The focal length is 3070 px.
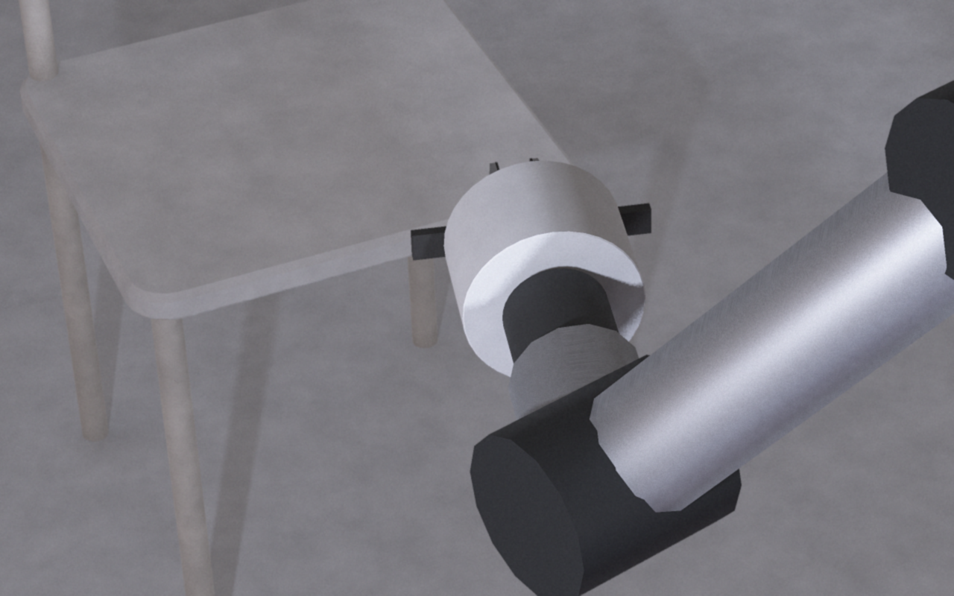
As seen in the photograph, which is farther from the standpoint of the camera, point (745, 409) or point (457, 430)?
point (457, 430)

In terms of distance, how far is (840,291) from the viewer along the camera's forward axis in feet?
3.884

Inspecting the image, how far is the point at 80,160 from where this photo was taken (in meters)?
2.887

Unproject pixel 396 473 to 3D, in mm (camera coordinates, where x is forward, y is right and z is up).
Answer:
(3219, -84, -184)

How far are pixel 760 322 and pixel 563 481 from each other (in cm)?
10.9

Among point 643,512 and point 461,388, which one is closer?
point 643,512

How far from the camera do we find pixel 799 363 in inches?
47.42

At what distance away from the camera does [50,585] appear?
309.9cm

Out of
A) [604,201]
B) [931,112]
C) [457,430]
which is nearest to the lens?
[931,112]

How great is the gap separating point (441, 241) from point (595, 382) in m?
0.166

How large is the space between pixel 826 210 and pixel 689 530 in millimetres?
2299

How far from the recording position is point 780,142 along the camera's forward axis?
144.72 inches

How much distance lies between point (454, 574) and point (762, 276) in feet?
6.230

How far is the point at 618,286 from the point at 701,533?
175.4cm

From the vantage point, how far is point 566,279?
54.22 inches

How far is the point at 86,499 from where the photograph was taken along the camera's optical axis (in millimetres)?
3202

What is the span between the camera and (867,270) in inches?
46.27

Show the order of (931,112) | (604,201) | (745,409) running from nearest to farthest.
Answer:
(931,112), (745,409), (604,201)

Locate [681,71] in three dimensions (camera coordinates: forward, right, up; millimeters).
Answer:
(3807, 254, 281)

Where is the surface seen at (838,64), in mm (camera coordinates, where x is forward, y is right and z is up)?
(3806, 449, 290)

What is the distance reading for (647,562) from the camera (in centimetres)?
309.6

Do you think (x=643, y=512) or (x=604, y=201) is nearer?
(x=643, y=512)

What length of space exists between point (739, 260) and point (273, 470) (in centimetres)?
61.8
